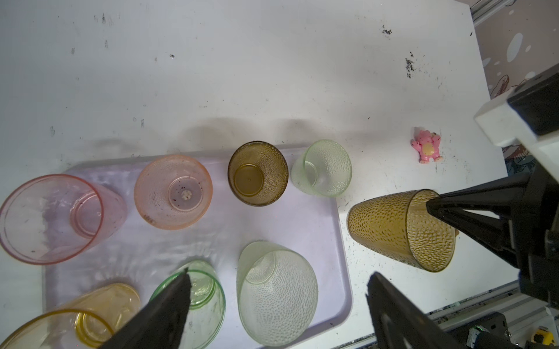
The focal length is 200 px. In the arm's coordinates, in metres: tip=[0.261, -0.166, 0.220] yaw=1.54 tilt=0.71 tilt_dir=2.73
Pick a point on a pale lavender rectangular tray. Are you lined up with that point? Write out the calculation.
Pale lavender rectangular tray: pixel (136, 257)
Where the gripper would land, going straight down: (232, 234)
Error right in the image: about -0.118 m
Error up in the image: about -0.022 m
Image right, in the arm's axes = (cos(yaw), sin(yaw)) = (cos(1.54), sin(1.54)) = (0.031, 1.000)
Image up, in the arm's axes = (-sin(yaw), cos(yaw)) = (-1.000, 0.031)
Move = error right * image right + error up * image up = -0.118 * (0.031, 1.000) + (-0.022) * (-1.000, 0.031) = (0.018, -0.119) m
Goal = tip + move = (0.261, -0.166) + (0.018, -0.119) = (0.279, -0.285) m
Length of the move = sqrt(0.018^2 + (-0.119)^2) = 0.120 m
Lined up (within 0.02 m)? 0.120 >= 0.02, so no
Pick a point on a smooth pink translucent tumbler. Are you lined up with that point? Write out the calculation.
Smooth pink translucent tumbler: pixel (61, 213)
Where the gripper would land, going straight down: (232, 234)
Error right in the image: about -0.193 m
Error up in the image: about 0.030 m
Image right, in the arm's axes = (cos(yaw), sin(yaw)) = (cos(1.54), sin(1.54)) = (0.031, 1.000)
Image up, in the arm's axes = (-sin(yaw), cos(yaw)) = (-1.000, 0.031)
Move = error right * image right + error up * image up = -0.193 * (0.031, 1.000) + 0.030 * (-1.000, 0.031) = (-0.036, -0.192) m
Goal = tip + move = (0.261, -0.166) + (-0.036, -0.192) = (0.225, -0.358) m
Length of the move = sqrt((-0.036)^2 + (-0.192)^2) = 0.195 m
Lined up (within 0.02 m)? 0.195 >= 0.02, so no
